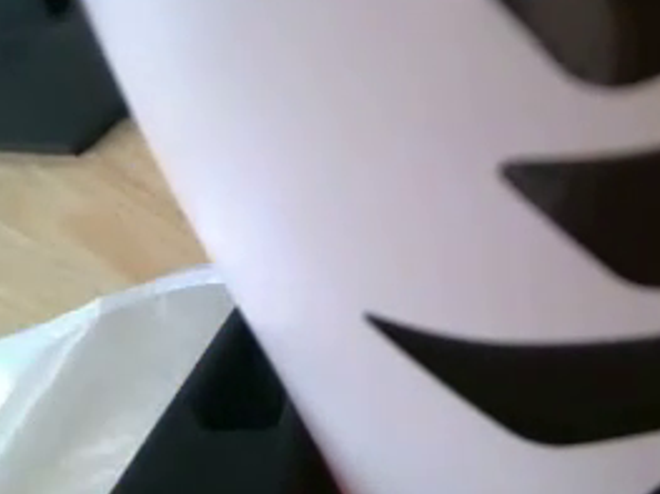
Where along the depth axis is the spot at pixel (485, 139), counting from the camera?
4.3 cm.
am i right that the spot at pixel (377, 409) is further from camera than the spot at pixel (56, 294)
No.
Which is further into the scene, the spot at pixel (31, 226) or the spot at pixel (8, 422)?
The spot at pixel (31, 226).
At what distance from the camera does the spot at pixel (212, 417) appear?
8.9 cm.
